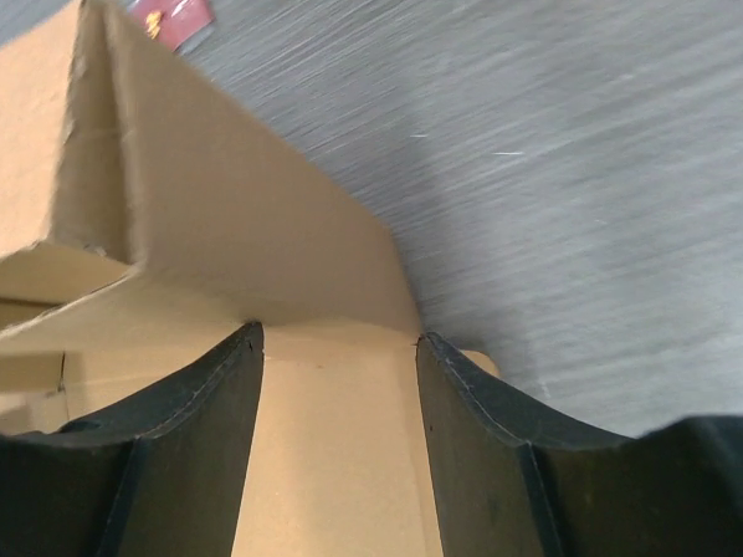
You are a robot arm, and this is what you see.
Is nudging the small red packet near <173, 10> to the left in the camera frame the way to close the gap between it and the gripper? no
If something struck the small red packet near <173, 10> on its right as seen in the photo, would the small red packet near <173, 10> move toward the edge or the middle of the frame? the edge
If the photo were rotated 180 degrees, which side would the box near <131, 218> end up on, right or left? right
